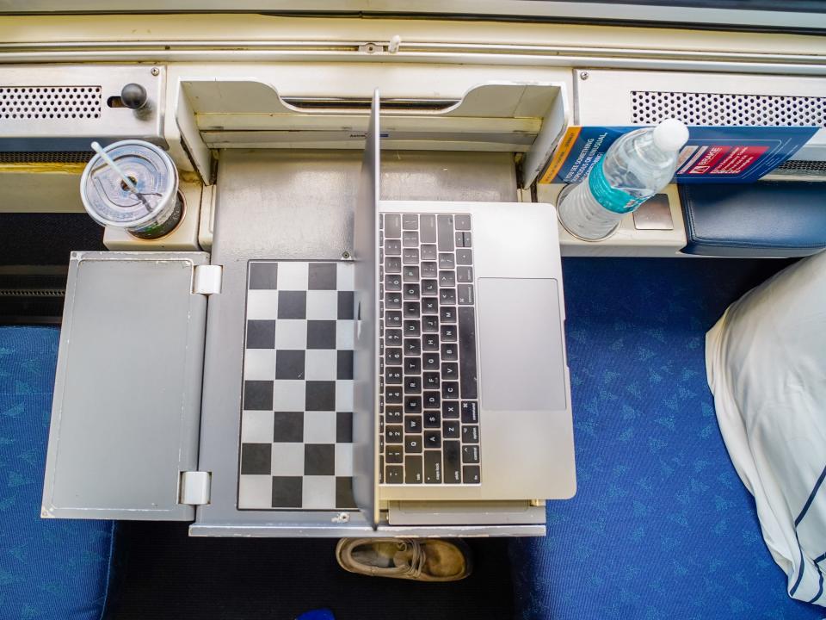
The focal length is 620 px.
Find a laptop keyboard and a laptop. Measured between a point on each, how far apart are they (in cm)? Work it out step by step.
Laptop keyboard: at (428, 350), depth ≈ 62.4 cm
Laptop: at (457, 350), depth ≈ 62.5 cm
Difference in the image plane ≈ 2.9 cm
Depth difference = 62.5 − 62.4 = 0.1 cm
Total distance = √(difference in the image plane² + depth difference²) = √(2.9² + 0.1²) = 2.9 cm
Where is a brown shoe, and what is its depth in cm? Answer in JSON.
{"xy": [406, 557], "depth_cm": 92.7}
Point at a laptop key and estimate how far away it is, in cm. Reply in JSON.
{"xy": [467, 352], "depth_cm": 62.6}
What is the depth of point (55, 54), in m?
0.619
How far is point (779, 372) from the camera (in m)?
0.729
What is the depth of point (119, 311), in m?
0.651
